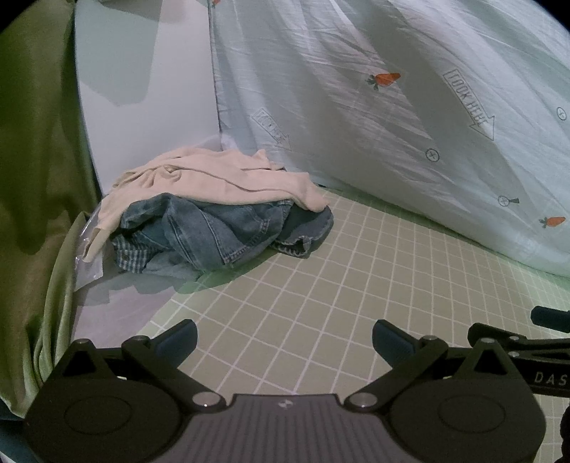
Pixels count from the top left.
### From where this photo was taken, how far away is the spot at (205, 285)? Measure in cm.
38.7

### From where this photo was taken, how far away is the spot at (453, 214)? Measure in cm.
49.8

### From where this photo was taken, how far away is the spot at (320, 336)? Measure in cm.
32.5

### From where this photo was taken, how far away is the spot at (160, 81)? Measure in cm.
48.7

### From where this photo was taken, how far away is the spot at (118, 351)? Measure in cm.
8.3

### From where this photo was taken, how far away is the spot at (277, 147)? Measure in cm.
66.4

